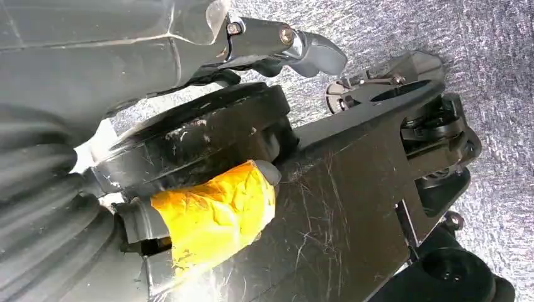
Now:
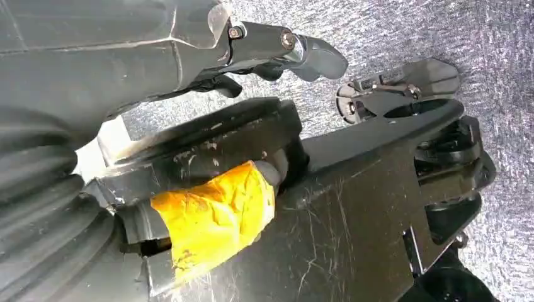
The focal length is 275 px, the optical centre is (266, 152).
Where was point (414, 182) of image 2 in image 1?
[402, 156]
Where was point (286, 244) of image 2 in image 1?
[280, 217]
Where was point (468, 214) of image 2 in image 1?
[457, 188]
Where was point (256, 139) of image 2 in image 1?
[245, 115]
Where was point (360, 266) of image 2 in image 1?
[355, 238]
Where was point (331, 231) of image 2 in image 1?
[324, 204]
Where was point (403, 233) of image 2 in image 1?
[396, 205]
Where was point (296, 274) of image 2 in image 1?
[292, 247]
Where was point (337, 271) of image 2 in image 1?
[333, 243]
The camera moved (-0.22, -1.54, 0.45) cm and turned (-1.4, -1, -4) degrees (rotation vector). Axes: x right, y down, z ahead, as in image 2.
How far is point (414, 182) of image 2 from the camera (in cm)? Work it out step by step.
Same point in image 1: (402, 156)
Lens distortion: small
Without the rotation = (402, 156) rotated by (1.4, 1, 4) degrees = (408, 159)
Parallax in y = 159 − 182 = -23 px
Pixels from centre = 159 − 152 = 7 px
Depth = (focal length × move down − pixels from centre × move ahead) ÷ parallax = (275 × (-1.54) − 7 × 0.45) ÷ (-23) = (-423.5 − 3.15) ÷ (-23) = -426.65 ÷ (-23) = 18.6 cm
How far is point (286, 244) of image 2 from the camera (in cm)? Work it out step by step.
Same point in image 1: (280, 217)
Lens distortion: small
Without the rotation = (280, 217) rotated by (1.4, 1, 4) degrees = (280, 211)
Parallax in y = 211 − 244 = -33 px
Pixels from centre = 211 − 152 = 59 px
Depth = (focal length × move down − pixels from centre × move ahead) ÷ parallax = (275 × (-1.54) − 59 × 0.45) ÷ (-33) = (-423.5 − 26.55) ÷ (-33) = -450.05 ÷ (-33) = 13.6 cm
